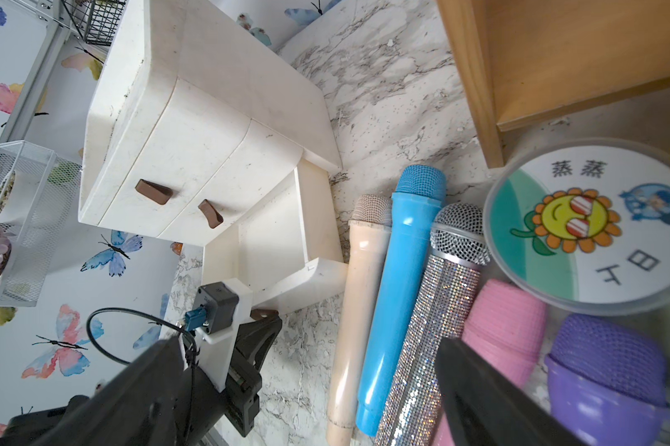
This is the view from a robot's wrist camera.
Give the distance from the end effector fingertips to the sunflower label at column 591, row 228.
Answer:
15.4 centimeters from the fingertips.
